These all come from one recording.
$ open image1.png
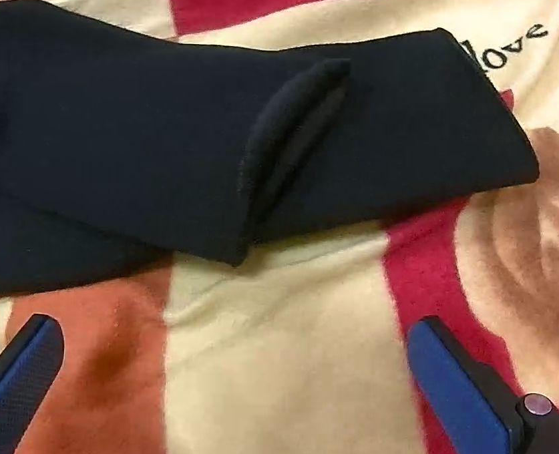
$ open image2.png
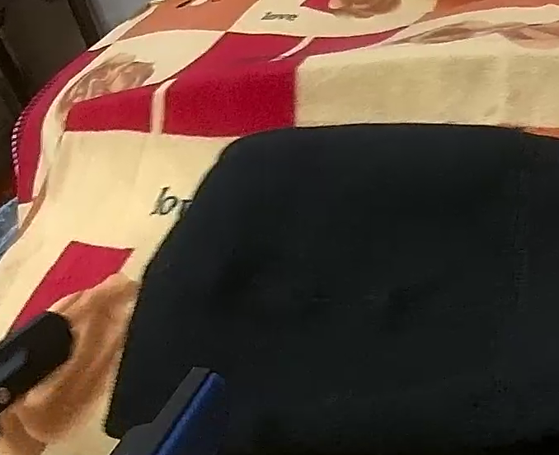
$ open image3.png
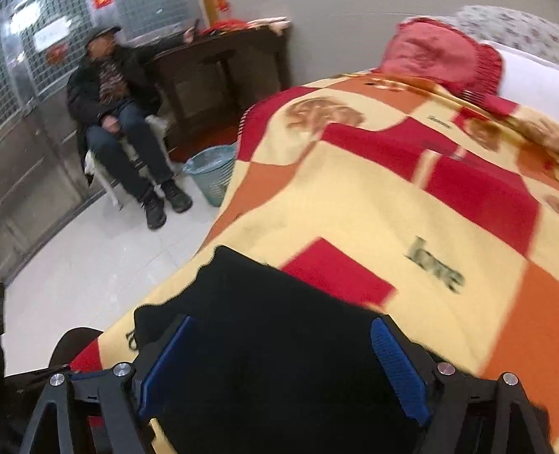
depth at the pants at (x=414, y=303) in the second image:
16.2 centimetres
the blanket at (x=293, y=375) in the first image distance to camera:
12.8 centimetres
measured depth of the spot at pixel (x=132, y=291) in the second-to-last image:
30.0 centimetres
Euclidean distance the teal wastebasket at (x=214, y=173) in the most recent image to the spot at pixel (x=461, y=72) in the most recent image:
100.0 centimetres
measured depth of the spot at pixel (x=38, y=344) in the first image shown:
8.9 centimetres
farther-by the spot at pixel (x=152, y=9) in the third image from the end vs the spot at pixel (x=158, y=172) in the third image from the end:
5.7 centimetres
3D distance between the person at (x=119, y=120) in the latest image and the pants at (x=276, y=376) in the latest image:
143.7 centimetres
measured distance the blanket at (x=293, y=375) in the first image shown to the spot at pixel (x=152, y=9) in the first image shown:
19.9 centimetres
